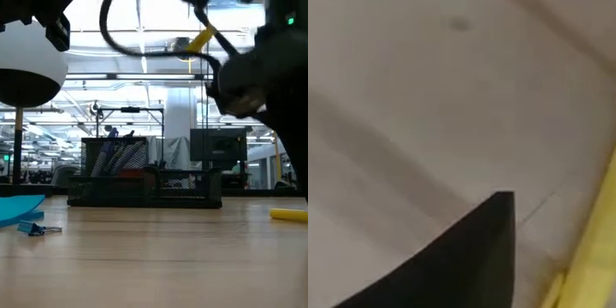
camera to pixel (338, 235) distance pls
Approximately 13.5 cm
Need depth of pixel (377, 11) from the camera.
Approximately 11.0 cm
Quick one: depth of pixel (484, 195)?
Approximately 12.6 cm
Compute the norm of the vector from pixel (377, 11) to pixel (530, 270).
Approximately 7.5 cm
Give me the depth of pixel (440, 19).
Approximately 10.9 cm
How far off is pixel (530, 270) from whoever took this picture?
Approximately 13.4 cm
